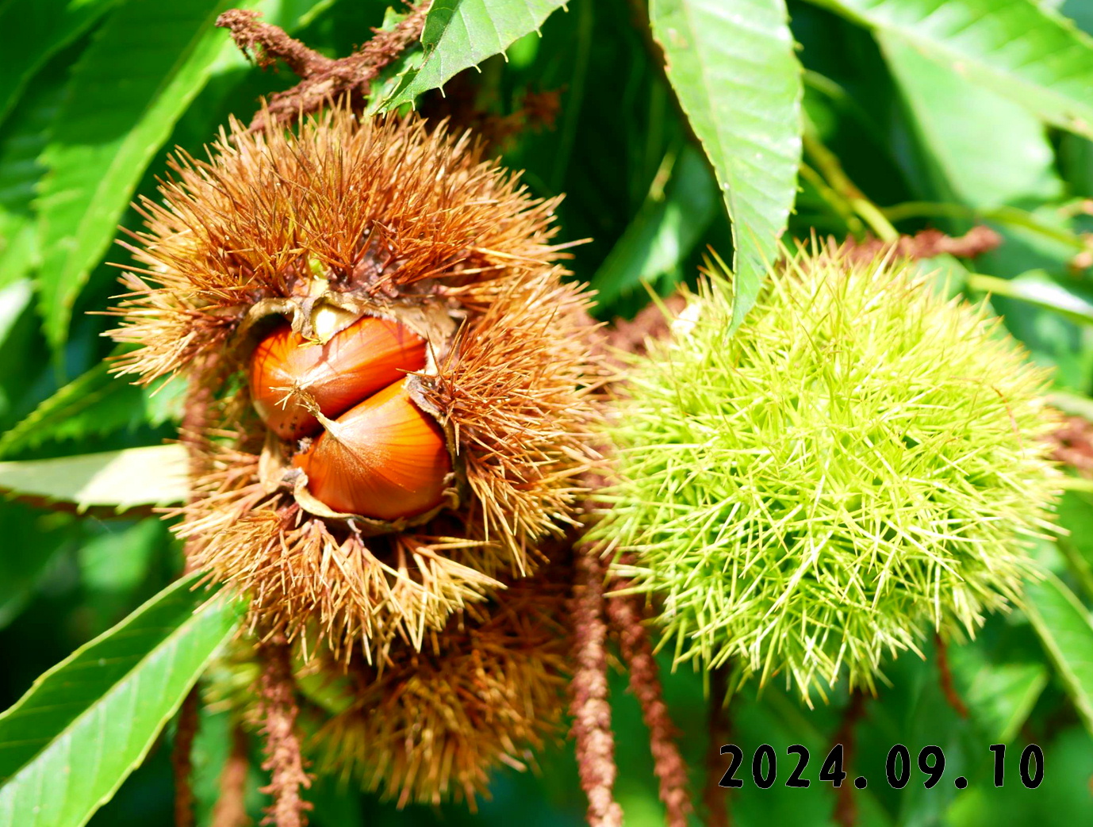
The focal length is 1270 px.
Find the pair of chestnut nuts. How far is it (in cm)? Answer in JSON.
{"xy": [354, 416], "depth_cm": 21.0}
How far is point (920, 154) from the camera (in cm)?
32.5
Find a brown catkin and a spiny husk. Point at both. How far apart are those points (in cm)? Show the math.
Brown catkin: at (650, 703), depth ≈ 22.5 cm
Spiny husk: at (344, 269), depth ≈ 21.2 cm
Offset in the image plane ≈ 9.2 cm
Depth offset = 22.5 − 21.2 = 1.3 cm
Straight-line distance = √(offset in the image plane² + depth offset²) = √(9.2² + 1.3²) = 9.3 cm
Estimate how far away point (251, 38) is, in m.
0.217
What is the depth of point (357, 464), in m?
0.208
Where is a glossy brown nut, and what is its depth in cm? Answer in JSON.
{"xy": [328, 370], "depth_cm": 20.9}
